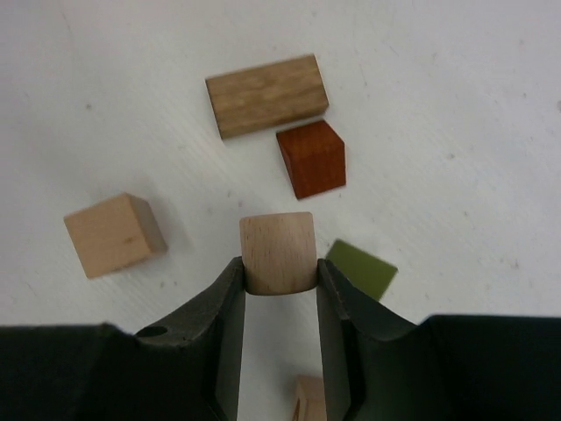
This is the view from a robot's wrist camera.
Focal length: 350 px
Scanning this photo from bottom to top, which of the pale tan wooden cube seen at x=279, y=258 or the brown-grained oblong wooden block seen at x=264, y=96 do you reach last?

The brown-grained oblong wooden block

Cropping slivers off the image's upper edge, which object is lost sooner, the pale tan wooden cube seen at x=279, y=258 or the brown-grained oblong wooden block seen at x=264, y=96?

The brown-grained oblong wooden block

